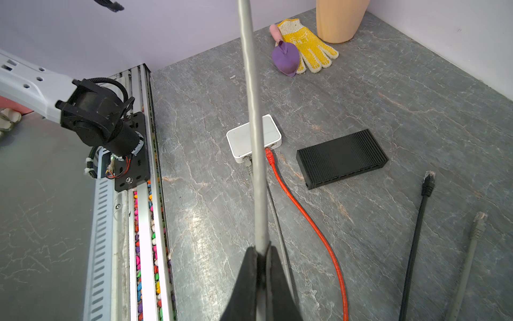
**Question:** Tell me which of the yellow glove and the black ribbed box is more distant from the lens.
**Answer:** The yellow glove.

**Question:** Give me the depth of the pink handle. A rough figure will do.
**Answer:** 55 cm.

**Question:** Measure the black ribbed box for me, longest side. A rough figure will do.
**Answer:** 14 cm.

**Question:** Distance of the pink handle at (273,29) relative to the yellow glove at (314,50)? A rough figure will do.
**Answer:** 15 cm.

**Question:** Is the black ribbed box small enough across to fit a 5.5 cm opening? Return a boolean.
**Answer:** False

